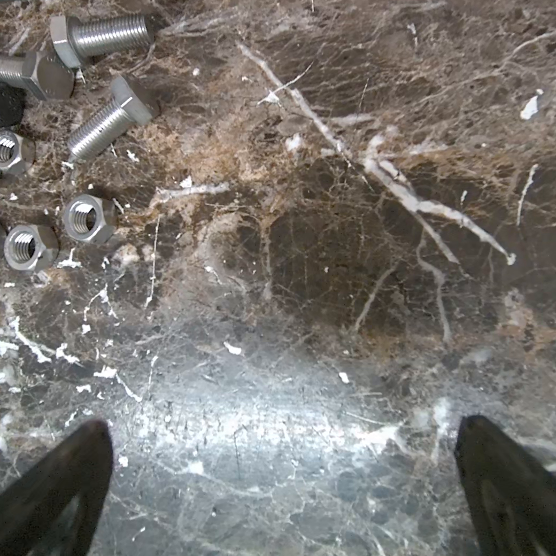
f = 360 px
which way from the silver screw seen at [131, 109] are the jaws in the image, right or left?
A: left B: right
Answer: B: right
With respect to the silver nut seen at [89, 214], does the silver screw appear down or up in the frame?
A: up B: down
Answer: A: up
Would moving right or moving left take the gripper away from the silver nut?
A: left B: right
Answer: B: right
